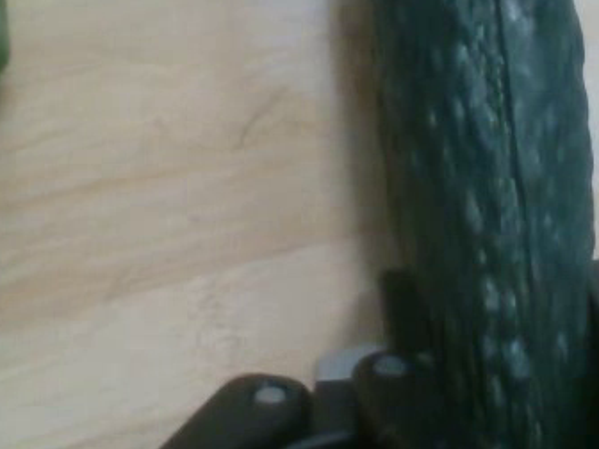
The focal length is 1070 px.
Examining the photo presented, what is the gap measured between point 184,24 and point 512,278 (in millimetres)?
96

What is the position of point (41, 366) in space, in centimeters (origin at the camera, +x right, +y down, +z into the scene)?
(-4.7, 2.6, 20.2)

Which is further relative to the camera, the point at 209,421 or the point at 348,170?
the point at 348,170

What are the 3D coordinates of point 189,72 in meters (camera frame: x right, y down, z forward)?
(-0.022, -0.031, 0.216)

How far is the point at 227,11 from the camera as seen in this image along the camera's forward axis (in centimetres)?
21.9

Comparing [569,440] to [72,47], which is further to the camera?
[72,47]

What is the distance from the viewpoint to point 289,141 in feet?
0.698

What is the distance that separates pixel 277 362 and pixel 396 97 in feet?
0.194

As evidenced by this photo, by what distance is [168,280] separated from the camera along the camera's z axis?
0.206m

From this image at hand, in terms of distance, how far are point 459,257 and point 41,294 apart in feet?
0.281

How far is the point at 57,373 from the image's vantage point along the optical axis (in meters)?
0.202

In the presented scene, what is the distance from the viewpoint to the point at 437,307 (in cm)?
16.2

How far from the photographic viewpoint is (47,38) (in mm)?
217

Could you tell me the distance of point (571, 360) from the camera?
157mm

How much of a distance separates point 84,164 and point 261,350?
0.050 metres

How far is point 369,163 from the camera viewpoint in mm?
212

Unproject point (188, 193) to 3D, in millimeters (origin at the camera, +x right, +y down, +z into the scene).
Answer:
(-22, -6, 210)

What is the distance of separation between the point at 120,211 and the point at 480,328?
8.2cm

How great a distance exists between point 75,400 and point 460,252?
0.082m

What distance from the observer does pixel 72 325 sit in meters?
0.204
